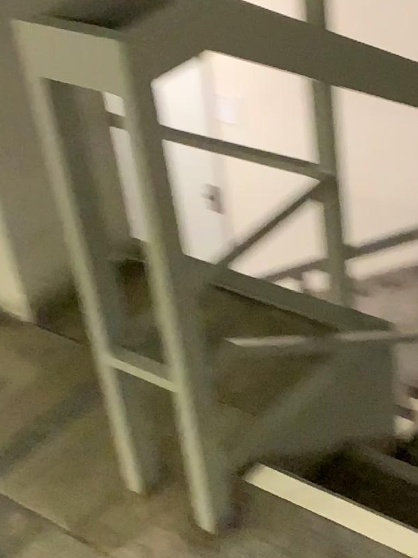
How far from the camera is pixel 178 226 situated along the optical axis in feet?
7.59

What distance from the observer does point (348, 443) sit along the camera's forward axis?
232 centimetres

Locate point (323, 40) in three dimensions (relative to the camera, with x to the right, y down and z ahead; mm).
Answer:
(190, -397, 1828)

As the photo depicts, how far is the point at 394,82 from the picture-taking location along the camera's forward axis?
2.01 m

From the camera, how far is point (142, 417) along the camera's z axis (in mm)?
2079

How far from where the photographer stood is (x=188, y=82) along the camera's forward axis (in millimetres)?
2340

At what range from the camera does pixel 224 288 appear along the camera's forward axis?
2.19 meters

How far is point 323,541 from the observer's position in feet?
6.09

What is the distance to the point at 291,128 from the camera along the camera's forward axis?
2.38 m

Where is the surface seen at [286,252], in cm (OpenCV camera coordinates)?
(18, -6, 250)

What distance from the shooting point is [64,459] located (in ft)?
6.94
